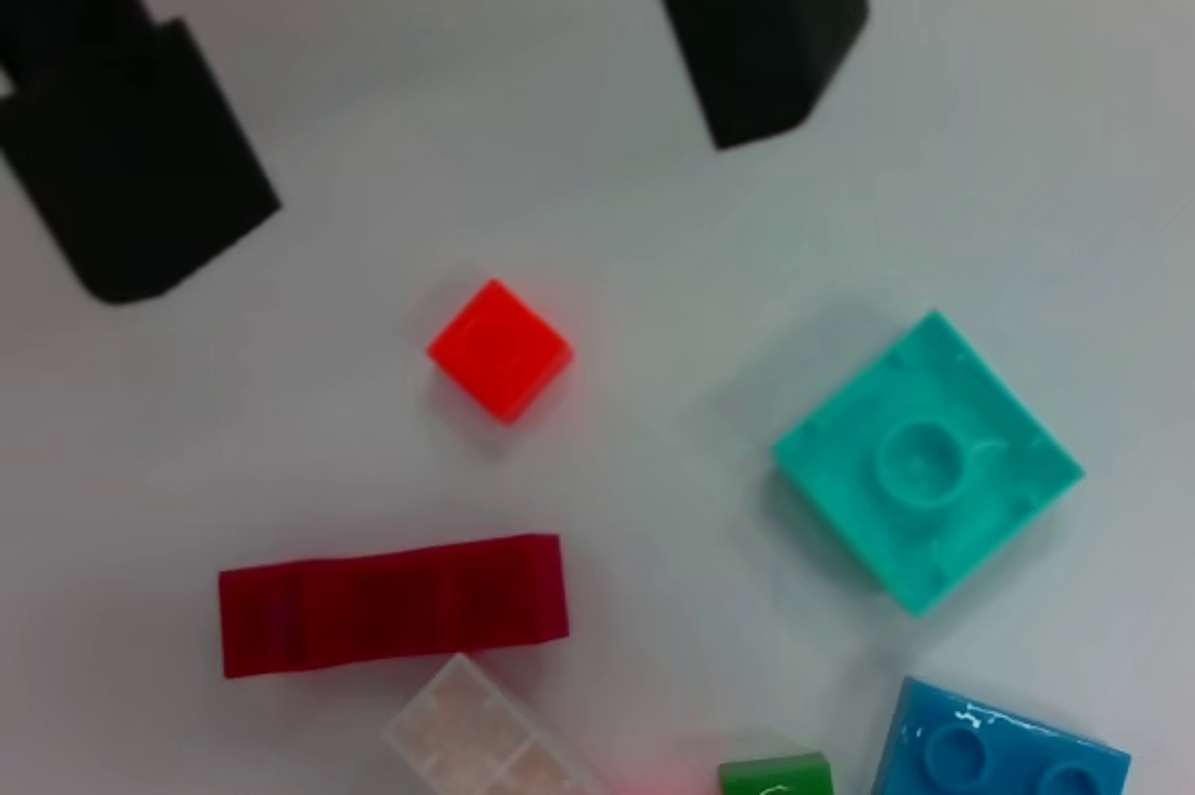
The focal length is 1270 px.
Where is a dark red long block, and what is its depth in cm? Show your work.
Location: (482, 595)
Opposite edges: (223, 625), (564, 585)
Apparent span = sqrt((564 - 223)**2 + (625 - 585)**2) = 343 px
True span ~ 4.9 cm
Depth = focal length * true span / apparent span = 1270 * 4.9 / 343 = 18.1 cm
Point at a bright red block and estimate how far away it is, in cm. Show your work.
Location: (494, 350)
Opposite edges: (458, 314), (540, 389)
Apparent span = sqrt((540 - 458)**2 + (389 - 314)**2) = 111 px
True span ~ 1.7 cm
Depth = focal length * true span / apparent span = 1270 * 1.7 / 111 = 19.5 cm
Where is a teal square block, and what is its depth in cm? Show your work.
Location: (928, 465)
Opposite edges: (841, 536), (1007, 391)
Apparent span = sqrt((1007 - 841)**2 + (536 - 391)**2) = 220 px
True span ~ 3.1 cm
Depth = focal length * true span / apparent span = 1270 * 3.1 / 220 = 17.9 cm
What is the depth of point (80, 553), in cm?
19.6
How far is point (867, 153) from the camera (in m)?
0.197
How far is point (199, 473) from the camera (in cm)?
19.6
